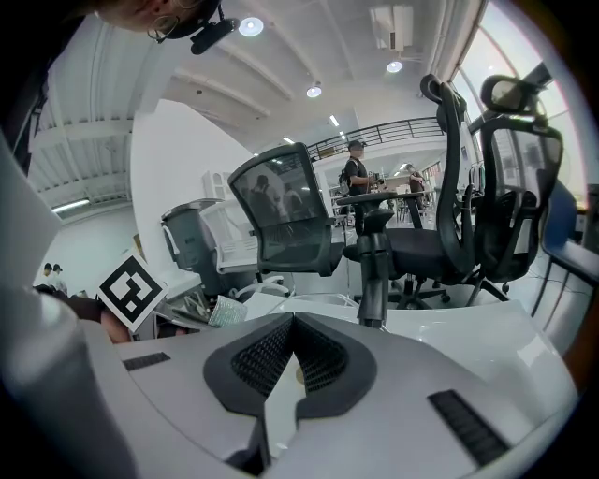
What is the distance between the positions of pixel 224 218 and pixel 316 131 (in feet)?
19.585

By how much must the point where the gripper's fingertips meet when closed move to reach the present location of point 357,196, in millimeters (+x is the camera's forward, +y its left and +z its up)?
(377, -234, 222)

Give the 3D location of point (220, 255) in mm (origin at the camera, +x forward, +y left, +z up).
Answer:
(1080, 622, -110)

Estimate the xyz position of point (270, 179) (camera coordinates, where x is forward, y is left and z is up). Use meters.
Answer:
(0.603, 0.117, 0.289)

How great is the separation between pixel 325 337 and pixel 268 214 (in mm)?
727

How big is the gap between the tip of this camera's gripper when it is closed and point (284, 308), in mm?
263

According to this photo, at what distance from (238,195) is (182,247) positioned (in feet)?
2.914

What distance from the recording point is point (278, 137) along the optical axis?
5.028 m

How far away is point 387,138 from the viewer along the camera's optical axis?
158.93 inches

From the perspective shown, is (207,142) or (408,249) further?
(207,142)

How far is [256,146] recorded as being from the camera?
5.127 m

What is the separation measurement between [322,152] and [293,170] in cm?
606.5

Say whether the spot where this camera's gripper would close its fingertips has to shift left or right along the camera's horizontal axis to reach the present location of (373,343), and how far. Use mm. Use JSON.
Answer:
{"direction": "right", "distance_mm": 46}

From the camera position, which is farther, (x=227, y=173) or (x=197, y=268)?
(x=227, y=173)

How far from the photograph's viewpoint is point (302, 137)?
505.7cm

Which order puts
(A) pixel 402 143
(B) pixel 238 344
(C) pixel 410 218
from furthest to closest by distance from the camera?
(A) pixel 402 143 → (C) pixel 410 218 → (B) pixel 238 344

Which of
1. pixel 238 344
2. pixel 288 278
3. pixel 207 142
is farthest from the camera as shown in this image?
pixel 207 142

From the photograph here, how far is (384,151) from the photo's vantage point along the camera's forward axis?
165.88 inches

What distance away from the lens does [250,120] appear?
4395mm

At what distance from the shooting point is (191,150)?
2006 mm

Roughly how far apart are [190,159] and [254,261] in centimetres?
255.2

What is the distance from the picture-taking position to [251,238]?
1.005m

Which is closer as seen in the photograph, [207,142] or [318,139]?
[207,142]

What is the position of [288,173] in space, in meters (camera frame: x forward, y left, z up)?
(0.564, 0.030, 0.295)

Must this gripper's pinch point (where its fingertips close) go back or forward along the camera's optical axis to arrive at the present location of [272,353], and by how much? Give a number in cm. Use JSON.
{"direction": "back", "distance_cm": 3.1}

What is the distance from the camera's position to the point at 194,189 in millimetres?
2108

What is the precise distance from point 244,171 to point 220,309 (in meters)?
0.606
